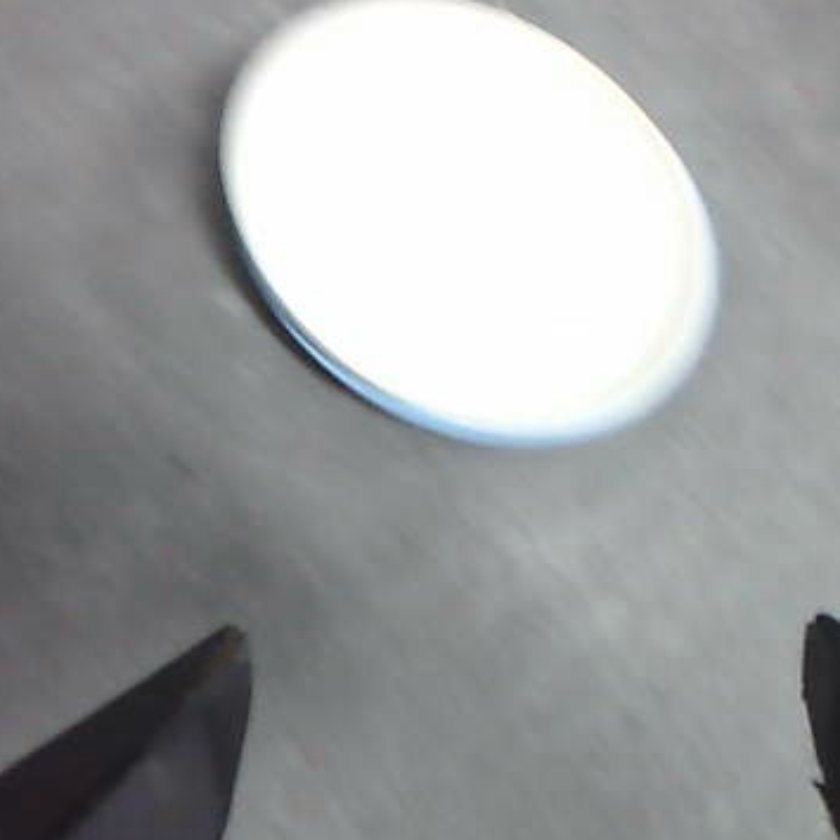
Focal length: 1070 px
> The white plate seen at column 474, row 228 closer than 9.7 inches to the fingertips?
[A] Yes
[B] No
B
